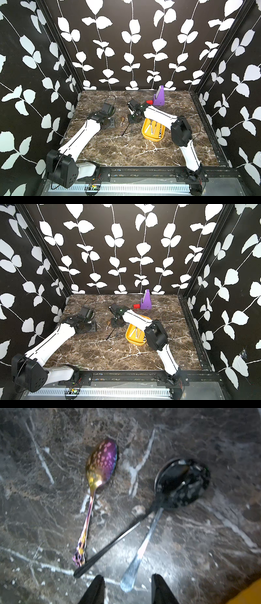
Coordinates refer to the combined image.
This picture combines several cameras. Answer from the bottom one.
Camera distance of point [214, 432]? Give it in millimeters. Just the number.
126
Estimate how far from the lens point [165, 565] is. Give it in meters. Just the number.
0.157
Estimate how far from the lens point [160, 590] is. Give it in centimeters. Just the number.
7.5
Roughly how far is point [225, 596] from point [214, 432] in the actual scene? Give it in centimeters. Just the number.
16.3
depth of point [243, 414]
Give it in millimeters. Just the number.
119
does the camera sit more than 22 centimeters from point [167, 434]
No.
